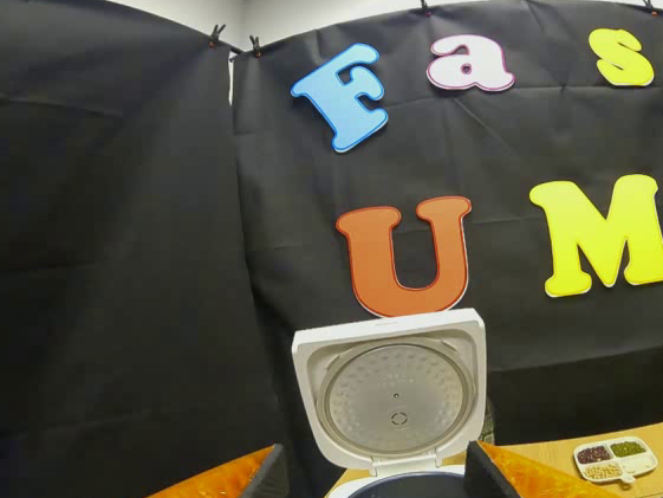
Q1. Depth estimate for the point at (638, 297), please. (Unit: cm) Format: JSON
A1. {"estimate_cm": 61.0}

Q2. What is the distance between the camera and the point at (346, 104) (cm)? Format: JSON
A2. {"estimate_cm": 91.5}

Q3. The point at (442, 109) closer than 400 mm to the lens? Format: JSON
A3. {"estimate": false}

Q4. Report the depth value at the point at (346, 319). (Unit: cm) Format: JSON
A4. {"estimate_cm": 83.4}

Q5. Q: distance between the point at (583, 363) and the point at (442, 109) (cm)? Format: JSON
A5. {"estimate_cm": 74.1}

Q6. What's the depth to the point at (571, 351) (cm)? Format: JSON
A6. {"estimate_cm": 64.1}

